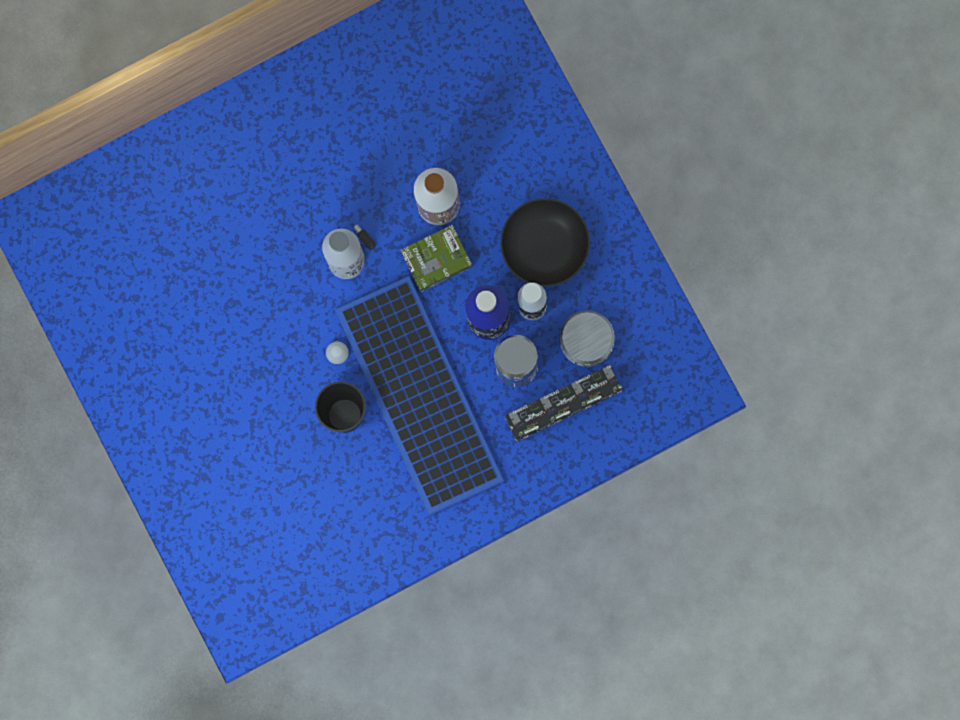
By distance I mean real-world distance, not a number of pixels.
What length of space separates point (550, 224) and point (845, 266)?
2.885ft

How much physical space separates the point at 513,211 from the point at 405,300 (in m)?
0.220

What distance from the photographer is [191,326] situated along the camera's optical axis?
5126mm

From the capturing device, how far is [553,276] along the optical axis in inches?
201.10

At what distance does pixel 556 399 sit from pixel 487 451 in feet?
0.448

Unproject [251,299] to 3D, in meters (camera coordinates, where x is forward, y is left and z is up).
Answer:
(5.129, 0.361, 0.095)

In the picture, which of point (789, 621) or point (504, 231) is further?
point (789, 621)

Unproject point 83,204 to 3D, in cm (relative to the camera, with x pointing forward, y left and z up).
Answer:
(515.8, 62.9, 24.7)

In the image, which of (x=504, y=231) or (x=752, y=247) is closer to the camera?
(x=504, y=231)

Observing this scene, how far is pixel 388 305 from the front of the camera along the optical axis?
5105 millimetres

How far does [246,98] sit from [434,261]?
15.95 inches

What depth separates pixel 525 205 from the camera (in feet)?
16.757

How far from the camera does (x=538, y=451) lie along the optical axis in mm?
5083

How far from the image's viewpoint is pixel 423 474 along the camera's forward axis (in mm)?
5066

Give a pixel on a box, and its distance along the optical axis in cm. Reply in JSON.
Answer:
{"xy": [563, 403], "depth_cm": 504.7}

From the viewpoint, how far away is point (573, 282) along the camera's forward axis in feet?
16.795

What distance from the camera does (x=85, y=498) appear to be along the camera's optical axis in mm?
5797

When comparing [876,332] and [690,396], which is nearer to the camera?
[690,396]

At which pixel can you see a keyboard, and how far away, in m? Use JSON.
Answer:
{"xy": [419, 395], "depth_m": 5.086}
